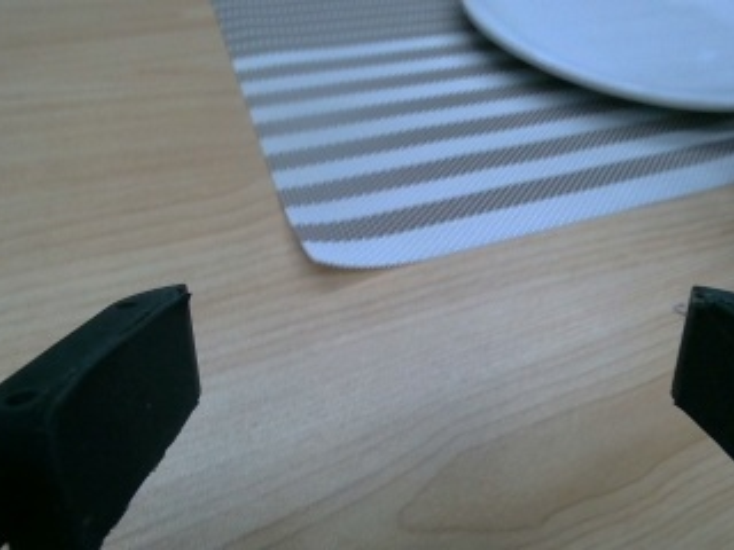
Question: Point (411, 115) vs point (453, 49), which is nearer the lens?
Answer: Point (411, 115)

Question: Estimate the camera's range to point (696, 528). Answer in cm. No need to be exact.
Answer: Around 12 centimetres

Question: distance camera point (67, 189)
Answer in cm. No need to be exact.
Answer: Around 19 centimetres

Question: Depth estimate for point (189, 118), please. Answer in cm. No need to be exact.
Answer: Around 22 centimetres

